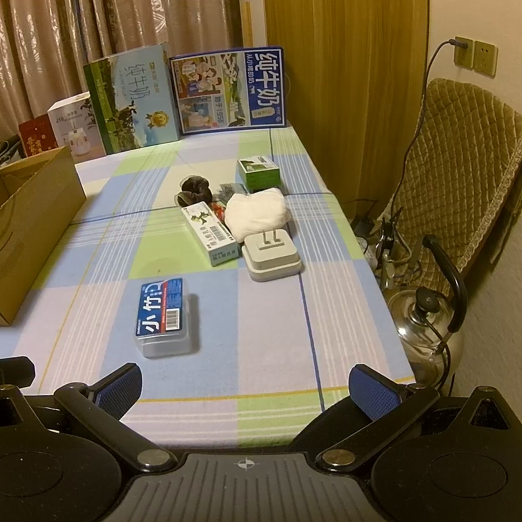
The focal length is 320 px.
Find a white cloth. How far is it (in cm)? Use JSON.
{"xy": [250, 214], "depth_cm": 41.5}
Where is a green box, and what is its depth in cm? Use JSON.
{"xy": [259, 173], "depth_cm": 48.5}
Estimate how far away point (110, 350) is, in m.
0.33
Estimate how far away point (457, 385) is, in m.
0.83
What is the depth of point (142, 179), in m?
0.62
